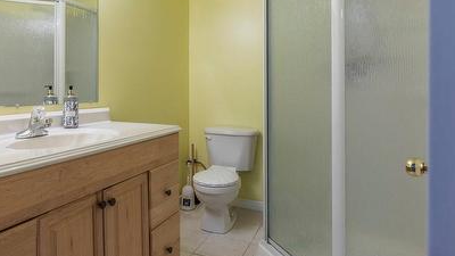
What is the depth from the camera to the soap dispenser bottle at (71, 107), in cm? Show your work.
Edges: (70, 85), (70, 128)
Physical size across the view ≈ 22.5 cm
Size in pixels = 128 - 85 = 43 px
Focal length ≈ 270 px
Depth = focal length · physical size / size in pixels = 270 · 22.5 / 43 = 141.3 cm
